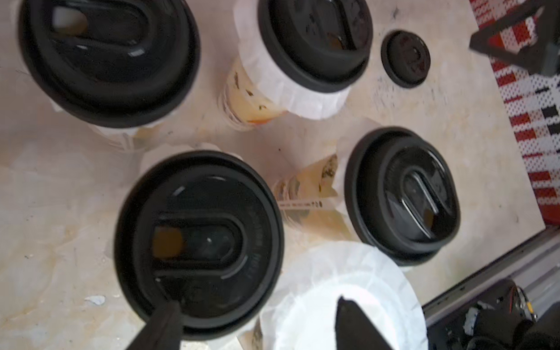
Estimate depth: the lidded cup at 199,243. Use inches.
5.8 inches.
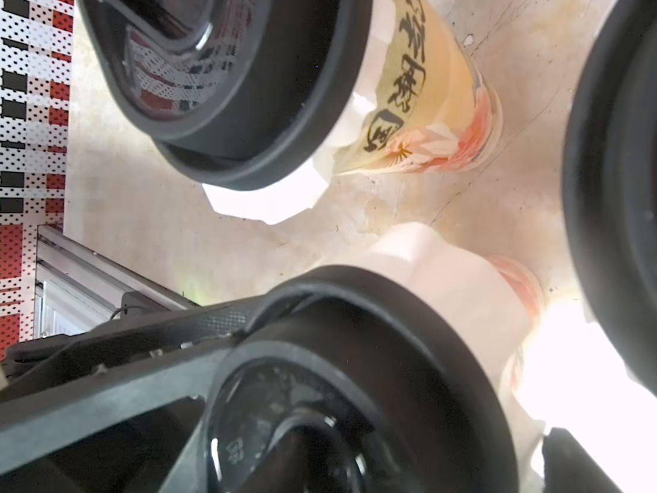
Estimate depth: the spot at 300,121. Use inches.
3.8 inches.
